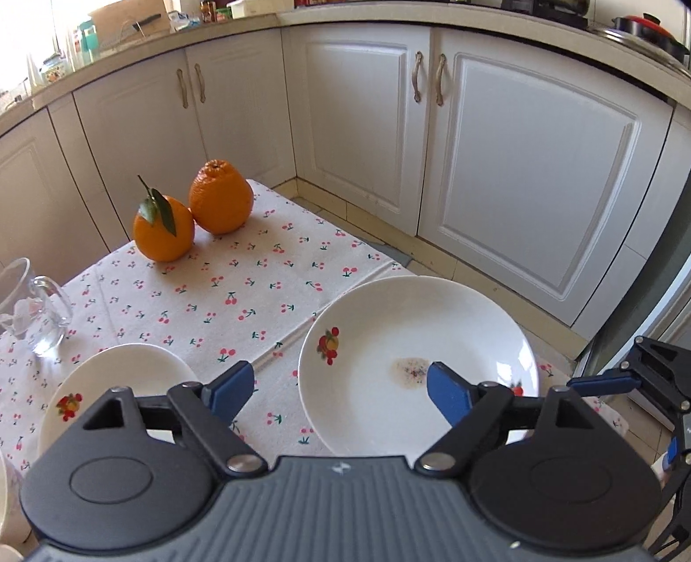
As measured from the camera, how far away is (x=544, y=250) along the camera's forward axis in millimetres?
743

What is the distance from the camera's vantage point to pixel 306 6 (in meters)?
0.796

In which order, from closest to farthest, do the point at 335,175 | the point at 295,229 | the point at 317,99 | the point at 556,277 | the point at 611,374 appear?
the point at 611,374 < the point at 295,229 < the point at 556,277 < the point at 317,99 < the point at 335,175

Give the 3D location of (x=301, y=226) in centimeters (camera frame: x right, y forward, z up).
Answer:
(-5.4, 39.8, 6.7)

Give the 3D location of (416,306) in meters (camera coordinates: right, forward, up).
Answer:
(0.062, 0.282, -0.022)

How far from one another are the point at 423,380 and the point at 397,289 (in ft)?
0.265

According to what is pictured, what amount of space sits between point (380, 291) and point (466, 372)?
0.325 feet

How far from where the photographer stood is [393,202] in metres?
1.062

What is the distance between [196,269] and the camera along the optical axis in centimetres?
35.0

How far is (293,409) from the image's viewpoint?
9.24 inches

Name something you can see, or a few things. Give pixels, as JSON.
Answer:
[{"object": "glass mug", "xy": [27, 305]}]

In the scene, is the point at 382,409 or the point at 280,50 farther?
the point at 280,50

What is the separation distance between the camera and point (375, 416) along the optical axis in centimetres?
22.2

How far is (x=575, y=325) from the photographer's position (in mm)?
764

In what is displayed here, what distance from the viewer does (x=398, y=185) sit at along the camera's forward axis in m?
1.003

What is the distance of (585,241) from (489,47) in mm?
502

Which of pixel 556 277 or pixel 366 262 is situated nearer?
pixel 366 262

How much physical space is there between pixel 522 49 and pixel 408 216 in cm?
64.4
